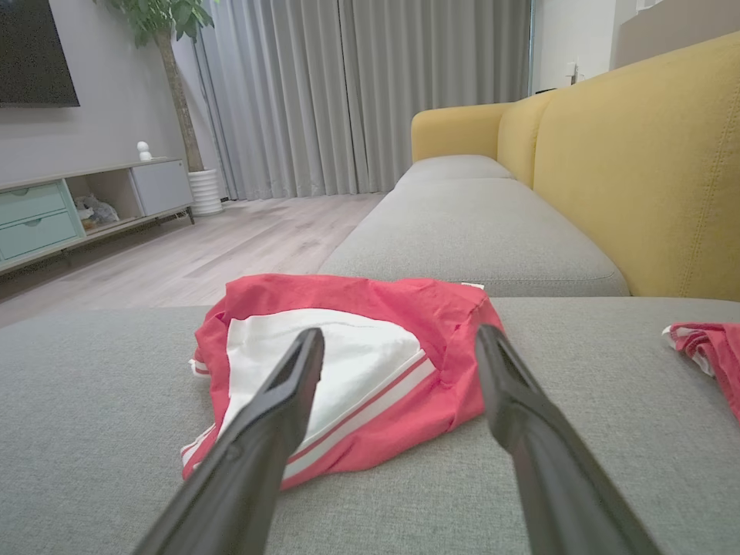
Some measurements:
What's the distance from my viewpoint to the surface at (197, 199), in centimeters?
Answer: The depth is 325.2 cm.
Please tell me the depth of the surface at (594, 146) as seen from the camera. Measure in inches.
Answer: The depth is 33.2 in.
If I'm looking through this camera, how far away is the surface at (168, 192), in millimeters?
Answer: Maybe 2778 mm.
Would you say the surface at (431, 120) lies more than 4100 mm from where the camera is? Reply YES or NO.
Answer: NO
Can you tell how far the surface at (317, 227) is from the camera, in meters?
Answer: Somewhere near 2.545 m.
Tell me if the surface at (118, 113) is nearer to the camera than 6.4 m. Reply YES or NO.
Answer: YES
